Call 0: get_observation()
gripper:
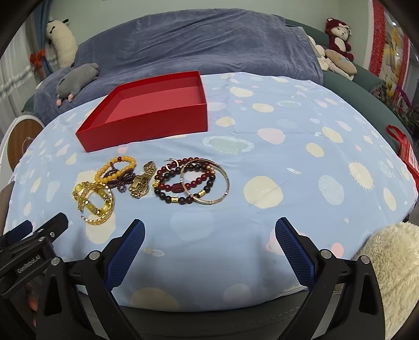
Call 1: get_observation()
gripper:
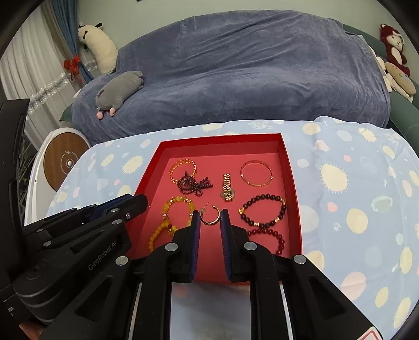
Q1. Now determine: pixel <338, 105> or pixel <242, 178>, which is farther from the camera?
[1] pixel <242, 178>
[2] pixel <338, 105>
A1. [2]

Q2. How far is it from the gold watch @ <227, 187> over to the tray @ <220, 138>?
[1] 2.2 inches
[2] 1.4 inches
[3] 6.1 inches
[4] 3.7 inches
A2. [4]

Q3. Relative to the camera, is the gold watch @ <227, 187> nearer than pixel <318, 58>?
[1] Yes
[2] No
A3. [1]

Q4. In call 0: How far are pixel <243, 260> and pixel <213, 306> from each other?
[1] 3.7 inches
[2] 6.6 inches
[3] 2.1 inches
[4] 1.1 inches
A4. [3]

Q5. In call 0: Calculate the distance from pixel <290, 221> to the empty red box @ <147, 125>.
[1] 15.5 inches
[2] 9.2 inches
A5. [2]

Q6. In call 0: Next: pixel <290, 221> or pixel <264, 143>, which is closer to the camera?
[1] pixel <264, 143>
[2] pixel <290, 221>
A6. [2]

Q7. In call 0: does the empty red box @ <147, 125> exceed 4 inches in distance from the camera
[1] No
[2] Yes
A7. [2]

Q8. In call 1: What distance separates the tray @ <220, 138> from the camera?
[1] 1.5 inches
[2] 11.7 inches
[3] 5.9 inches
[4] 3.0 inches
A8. [2]

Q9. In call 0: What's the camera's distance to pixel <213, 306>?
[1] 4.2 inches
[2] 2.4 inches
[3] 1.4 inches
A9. [1]

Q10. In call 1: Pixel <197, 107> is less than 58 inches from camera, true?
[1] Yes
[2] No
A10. [1]

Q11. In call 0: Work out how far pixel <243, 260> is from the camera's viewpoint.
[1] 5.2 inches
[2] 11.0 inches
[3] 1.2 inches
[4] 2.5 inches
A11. [1]

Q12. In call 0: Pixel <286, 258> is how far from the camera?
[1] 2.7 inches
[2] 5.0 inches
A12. [2]

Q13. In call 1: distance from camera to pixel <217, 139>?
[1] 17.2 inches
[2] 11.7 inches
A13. [2]

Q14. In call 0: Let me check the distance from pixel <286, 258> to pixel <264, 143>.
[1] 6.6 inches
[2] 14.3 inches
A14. [1]

